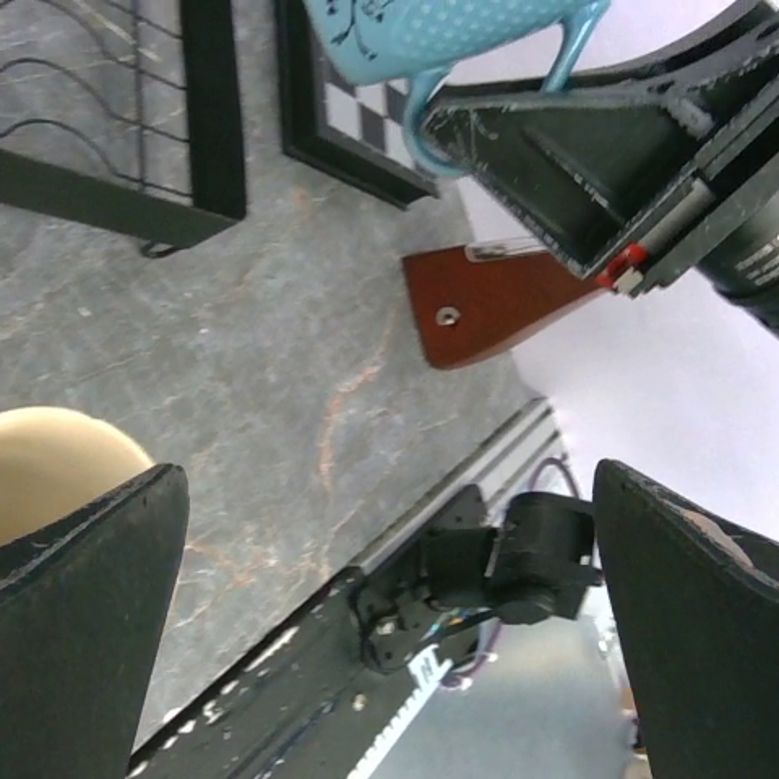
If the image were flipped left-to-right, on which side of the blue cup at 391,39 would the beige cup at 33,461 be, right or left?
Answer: right
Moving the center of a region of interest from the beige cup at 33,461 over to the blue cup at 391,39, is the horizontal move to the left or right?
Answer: right
